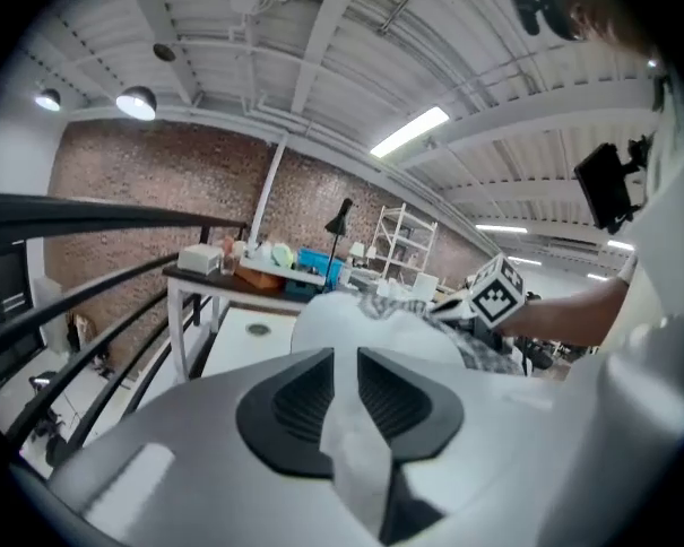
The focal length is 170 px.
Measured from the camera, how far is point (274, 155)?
2.362 meters

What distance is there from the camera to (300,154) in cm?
249.8

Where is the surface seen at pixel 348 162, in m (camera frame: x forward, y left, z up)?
(2.791, -0.127, 2.049)

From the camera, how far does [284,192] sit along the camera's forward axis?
101.52 inches

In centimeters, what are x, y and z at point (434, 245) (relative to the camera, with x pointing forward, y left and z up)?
(404.4, -237.7, 69.5)

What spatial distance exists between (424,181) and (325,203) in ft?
7.857

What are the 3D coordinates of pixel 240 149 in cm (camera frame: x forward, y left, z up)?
(213.9, 165.6, 199.5)

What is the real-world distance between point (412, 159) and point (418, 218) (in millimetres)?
1652

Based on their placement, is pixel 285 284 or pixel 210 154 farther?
pixel 210 154

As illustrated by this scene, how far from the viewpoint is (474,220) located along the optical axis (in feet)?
13.557

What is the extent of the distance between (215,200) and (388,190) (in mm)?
3178

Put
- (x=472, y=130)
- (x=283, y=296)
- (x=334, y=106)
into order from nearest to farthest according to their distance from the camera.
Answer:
1. (x=283, y=296)
2. (x=472, y=130)
3. (x=334, y=106)

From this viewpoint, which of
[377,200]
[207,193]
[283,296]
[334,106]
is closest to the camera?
[283,296]

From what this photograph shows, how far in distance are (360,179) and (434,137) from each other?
1.621 m

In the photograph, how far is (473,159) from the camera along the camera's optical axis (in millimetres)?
2056

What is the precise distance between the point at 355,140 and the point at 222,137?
2.319 m

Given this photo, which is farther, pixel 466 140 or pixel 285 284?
pixel 466 140

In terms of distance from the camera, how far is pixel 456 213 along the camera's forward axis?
11.774ft

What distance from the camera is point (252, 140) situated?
85.36 inches

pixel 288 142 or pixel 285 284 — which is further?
pixel 288 142

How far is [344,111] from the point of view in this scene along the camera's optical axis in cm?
193.2

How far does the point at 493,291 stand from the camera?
19.5 centimetres

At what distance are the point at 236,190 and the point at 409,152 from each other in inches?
113.09
